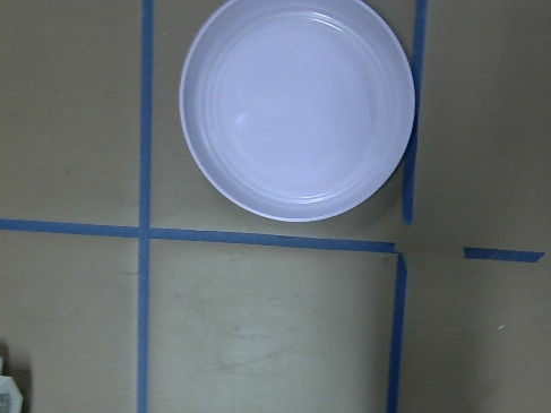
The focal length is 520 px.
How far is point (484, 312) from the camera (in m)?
0.493
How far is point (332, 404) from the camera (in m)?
0.505
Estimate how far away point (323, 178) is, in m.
0.471
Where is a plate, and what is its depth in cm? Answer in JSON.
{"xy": [298, 95], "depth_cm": 46.3}
